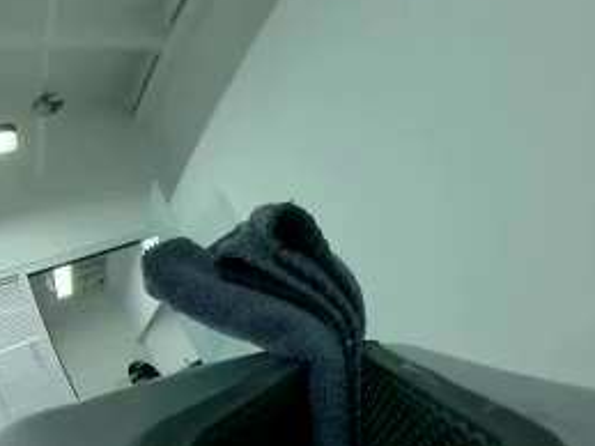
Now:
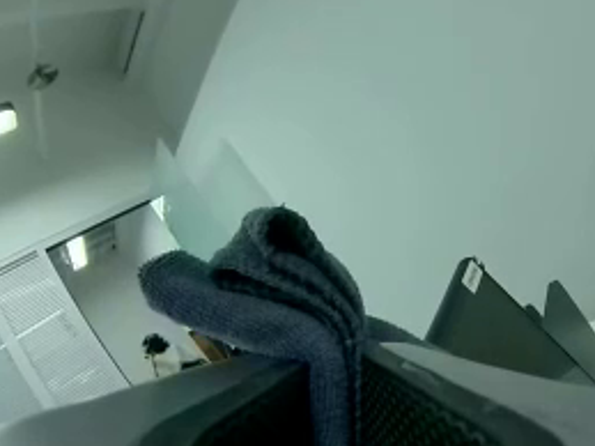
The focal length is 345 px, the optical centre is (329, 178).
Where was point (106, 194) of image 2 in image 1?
[96, 229]
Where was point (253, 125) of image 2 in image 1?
[248, 178]
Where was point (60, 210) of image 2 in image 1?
[47, 238]
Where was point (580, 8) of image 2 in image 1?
[583, 83]
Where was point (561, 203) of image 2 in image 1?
[557, 285]
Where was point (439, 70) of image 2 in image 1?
[436, 140]
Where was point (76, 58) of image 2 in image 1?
[85, 92]
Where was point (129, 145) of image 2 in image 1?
[124, 185]
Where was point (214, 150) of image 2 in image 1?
[209, 198]
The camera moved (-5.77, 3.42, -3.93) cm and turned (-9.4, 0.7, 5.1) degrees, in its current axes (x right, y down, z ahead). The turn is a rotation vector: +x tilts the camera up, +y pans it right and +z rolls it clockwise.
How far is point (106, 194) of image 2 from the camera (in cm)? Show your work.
Same point in image 1: (96, 229)
Lens distortion: too large to triangulate
Depth: about 229.9 cm
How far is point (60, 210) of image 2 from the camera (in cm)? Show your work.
Same point in image 1: (47, 238)
Lens distortion: too large to triangulate
Depth: about 205.6 cm
